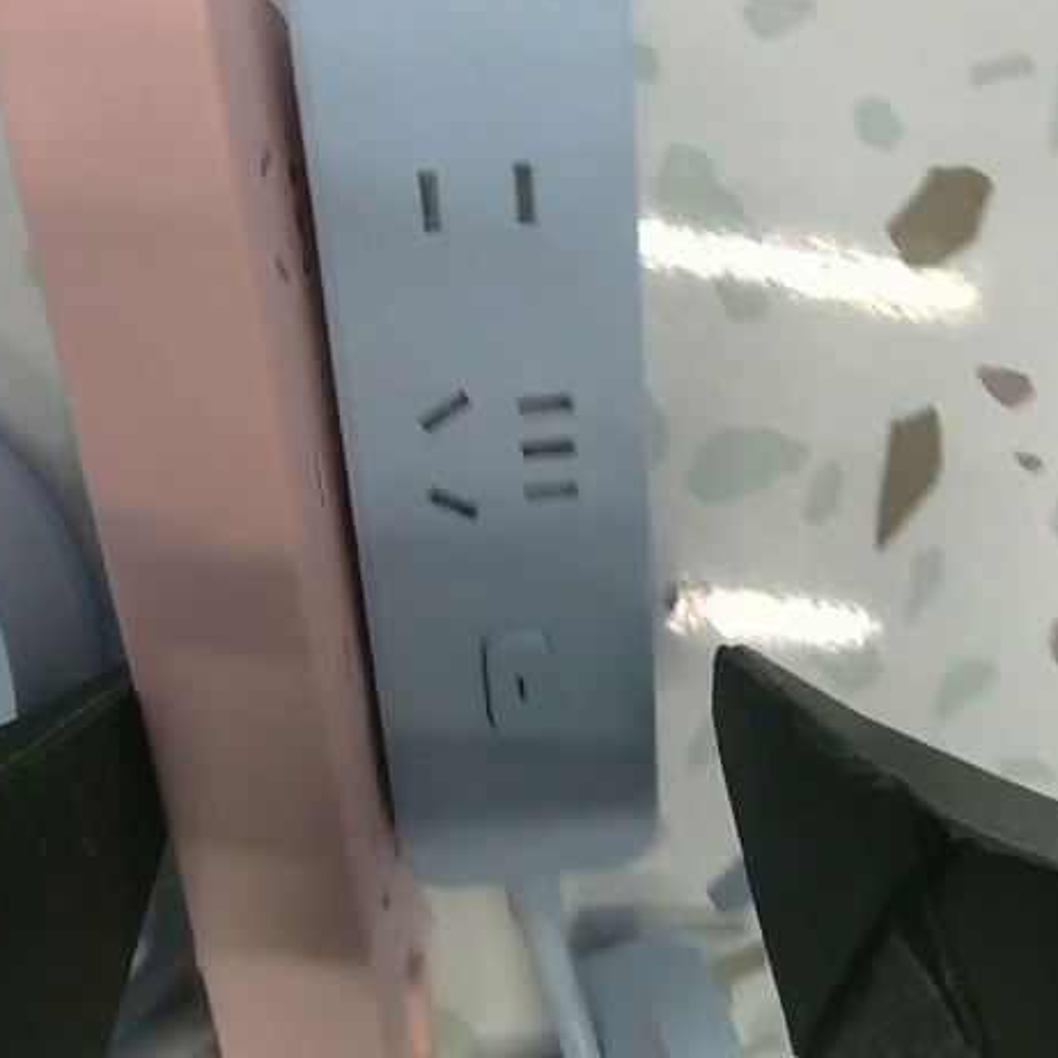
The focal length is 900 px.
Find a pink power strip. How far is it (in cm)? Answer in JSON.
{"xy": [191, 487], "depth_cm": 11.0}
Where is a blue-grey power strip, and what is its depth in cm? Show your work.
Location: (478, 395)
Edges: (346, 444), (648, 424)
Apparent span = sqrt((648 - 346)^2 + (444 - 424)^2) = 303 px
Physical span ≈ 4.3 cm
Distance from the camera = focal length * physical span / apparent span = 900 * 4.3 / 303 = 12.8 cm
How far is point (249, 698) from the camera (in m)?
0.118
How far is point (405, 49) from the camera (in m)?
0.113
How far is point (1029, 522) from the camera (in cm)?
16.8
